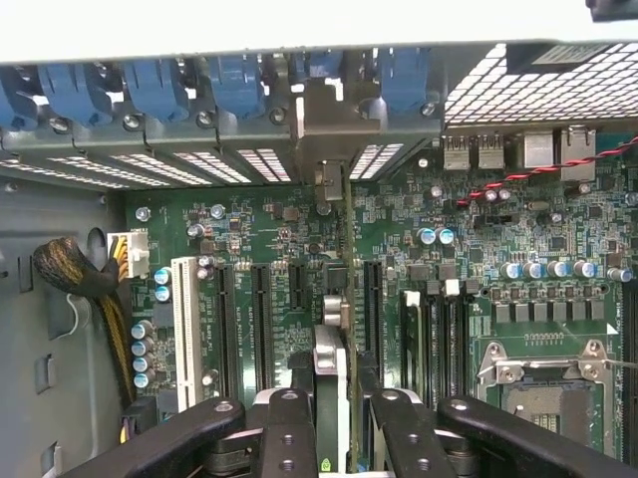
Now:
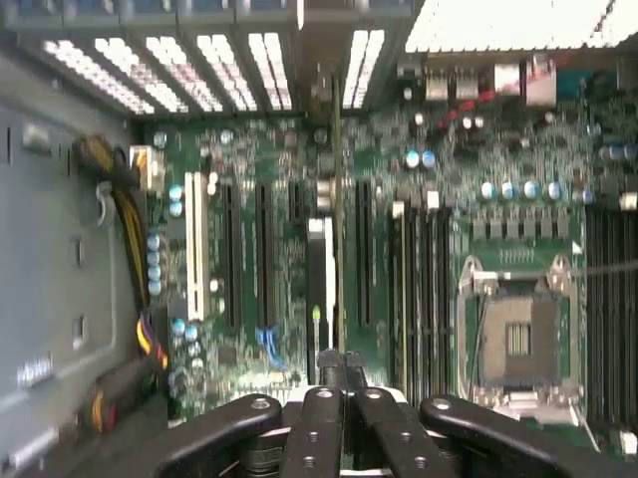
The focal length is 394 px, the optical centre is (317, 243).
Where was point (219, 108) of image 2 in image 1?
[208, 182]
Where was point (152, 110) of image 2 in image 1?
[131, 185]
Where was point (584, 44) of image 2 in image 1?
[629, 113]
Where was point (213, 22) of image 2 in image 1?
[191, 141]
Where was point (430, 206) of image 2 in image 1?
[448, 293]
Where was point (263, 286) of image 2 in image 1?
[262, 374]
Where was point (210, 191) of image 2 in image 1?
[201, 275]
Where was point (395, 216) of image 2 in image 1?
[409, 304]
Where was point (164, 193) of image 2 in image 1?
[149, 275]
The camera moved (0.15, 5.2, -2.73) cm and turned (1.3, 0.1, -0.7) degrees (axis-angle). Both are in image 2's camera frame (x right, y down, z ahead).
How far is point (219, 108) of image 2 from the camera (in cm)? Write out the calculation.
Match in image 1: (208, 182)
Lens distortion: small
With the camera's turn undone = (208, 182) rotated by (-1.3, -0.1, 0.7) degrees = (208, 190)
Parallax in y = 190 − 108 = 82 px
Pixels from centre = 190 − 243 = -53 px
Depth = (focal length × move down − pixels from centre × move ahead) / parallax = (394 × 5.2 − (-53) × (-2.73)) / 82 = (2048.8 − 144.69) / 82 = 1904.11 / 82 = 23.2 cm
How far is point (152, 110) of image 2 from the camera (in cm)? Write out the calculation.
Match in image 1: (131, 185)
Lens distortion: small
With the camera's turn undone = (131, 185) rotated by (-1.3, -0.1, 0.7) degrees = (131, 192)
Parallax in y = 192 − 110 = 82 px
Pixels from centre = 192 − 243 = -51 px
Depth = (focal length × move down − pixels from centre × move ahead) / parallax = (394 × 5.2 − (-51) × (-2.73)) / 82 = (2048.8 − 139.23) / 82 = 1909.57 / 82 = 23.3 cm
